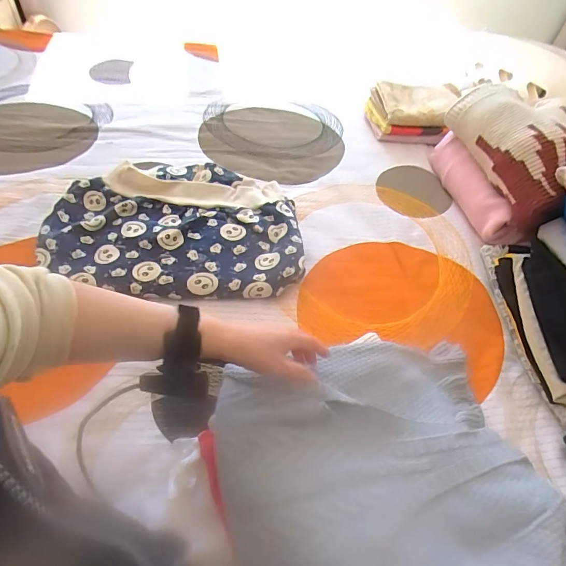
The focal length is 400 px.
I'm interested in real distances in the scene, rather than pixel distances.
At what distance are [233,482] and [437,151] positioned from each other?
2.775 feet

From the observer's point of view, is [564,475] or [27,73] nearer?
[564,475]

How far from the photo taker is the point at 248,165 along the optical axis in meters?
0.91

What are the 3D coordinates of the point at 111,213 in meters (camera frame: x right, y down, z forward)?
(-0.303, -0.123, 0.715)

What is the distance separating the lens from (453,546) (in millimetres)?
406

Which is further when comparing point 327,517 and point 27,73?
point 27,73

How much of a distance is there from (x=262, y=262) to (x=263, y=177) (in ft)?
0.91

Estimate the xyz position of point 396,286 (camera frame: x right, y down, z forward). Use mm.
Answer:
(201, 6, 717)

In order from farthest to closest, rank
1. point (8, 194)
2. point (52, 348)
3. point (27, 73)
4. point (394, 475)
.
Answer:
point (27, 73)
point (8, 194)
point (394, 475)
point (52, 348)

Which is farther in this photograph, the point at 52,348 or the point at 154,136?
the point at 154,136

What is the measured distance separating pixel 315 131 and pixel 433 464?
0.83 metres

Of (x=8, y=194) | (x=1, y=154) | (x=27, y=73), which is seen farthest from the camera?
(x=27, y=73)

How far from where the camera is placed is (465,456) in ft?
1.55

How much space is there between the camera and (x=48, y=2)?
132.8 cm

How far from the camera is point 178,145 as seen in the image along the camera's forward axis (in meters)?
0.94

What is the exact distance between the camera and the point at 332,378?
517 millimetres

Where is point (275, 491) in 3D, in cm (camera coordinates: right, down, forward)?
(-0.8, 22.4, 43.4)

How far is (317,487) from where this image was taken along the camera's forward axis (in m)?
0.43

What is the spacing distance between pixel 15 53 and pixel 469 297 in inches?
49.72

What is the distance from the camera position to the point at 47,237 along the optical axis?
2.221 ft

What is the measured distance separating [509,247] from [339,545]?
0.61 meters

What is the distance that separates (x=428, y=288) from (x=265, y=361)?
404 millimetres

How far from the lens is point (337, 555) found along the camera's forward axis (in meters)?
0.39
